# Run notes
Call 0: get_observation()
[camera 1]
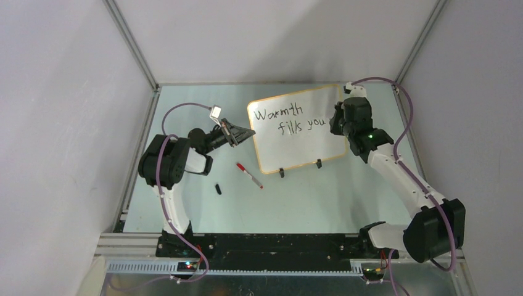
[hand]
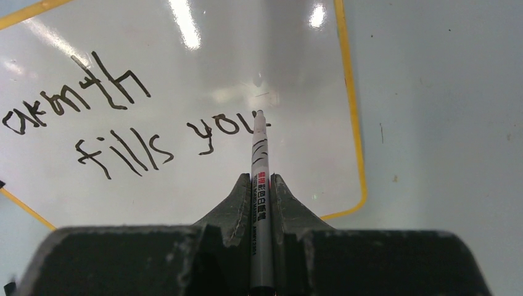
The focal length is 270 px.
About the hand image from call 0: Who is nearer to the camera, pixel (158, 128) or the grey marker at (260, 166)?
the grey marker at (260, 166)

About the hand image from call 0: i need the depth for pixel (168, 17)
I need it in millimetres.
174mm

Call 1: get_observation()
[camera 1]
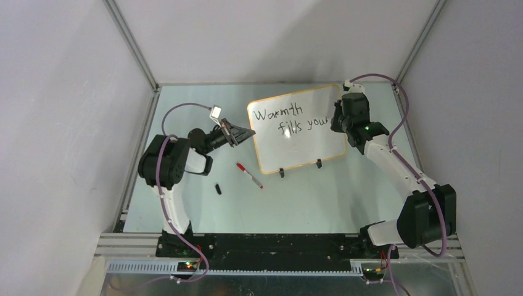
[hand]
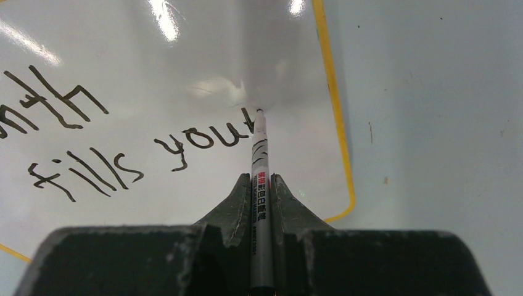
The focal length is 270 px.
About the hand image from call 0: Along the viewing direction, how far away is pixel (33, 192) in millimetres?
261mm

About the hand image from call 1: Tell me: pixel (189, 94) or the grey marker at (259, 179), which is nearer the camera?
the grey marker at (259, 179)

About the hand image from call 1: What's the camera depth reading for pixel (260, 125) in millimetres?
175mm

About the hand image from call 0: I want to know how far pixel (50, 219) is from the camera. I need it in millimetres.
284mm

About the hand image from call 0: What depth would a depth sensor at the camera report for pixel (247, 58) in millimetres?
192mm

